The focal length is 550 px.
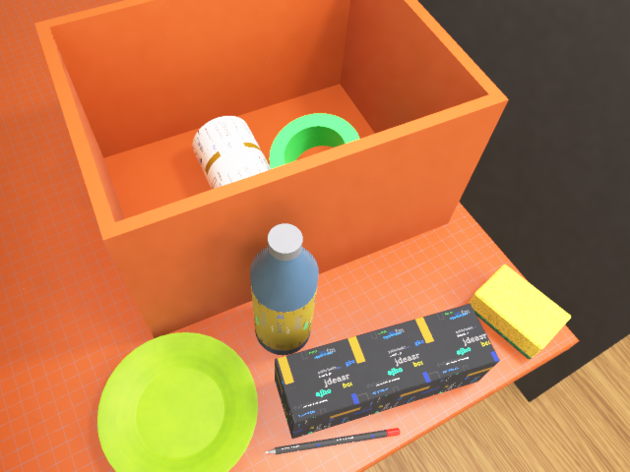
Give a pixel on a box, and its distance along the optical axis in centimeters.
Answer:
(382, 370), 54.6 centimeters

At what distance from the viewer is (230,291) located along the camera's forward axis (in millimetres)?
610

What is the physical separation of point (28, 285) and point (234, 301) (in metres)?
0.257

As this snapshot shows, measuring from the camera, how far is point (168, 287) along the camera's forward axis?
54.2 cm

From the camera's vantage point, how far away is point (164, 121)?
75.1 cm

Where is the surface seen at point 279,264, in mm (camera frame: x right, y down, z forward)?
(-32, 25, 480)

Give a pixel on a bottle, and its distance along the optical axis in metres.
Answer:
[283,291], 0.495 metres

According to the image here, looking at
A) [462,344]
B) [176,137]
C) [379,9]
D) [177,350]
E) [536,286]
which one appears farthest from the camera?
[536,286]

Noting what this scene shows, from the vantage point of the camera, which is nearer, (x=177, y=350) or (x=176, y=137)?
(x=177, y=350)

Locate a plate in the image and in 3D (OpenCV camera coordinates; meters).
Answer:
(178,407), at (-0.147, 0.185, 0.579)

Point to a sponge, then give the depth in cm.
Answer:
[518, 312], 62.9 cm

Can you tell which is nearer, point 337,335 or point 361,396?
point 361,396

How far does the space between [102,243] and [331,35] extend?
0.421 meters

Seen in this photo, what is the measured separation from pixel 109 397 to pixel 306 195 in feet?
0.987

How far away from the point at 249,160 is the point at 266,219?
165 mm

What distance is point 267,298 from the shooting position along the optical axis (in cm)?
50.3

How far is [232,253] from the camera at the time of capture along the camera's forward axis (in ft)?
1.786

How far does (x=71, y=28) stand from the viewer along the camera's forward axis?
58.1 centimetres

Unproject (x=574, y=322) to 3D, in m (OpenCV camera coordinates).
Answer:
(0.538, 0.180, 1.180)

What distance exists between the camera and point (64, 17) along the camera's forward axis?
22.78 inches

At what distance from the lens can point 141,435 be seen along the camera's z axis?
1.842 ft
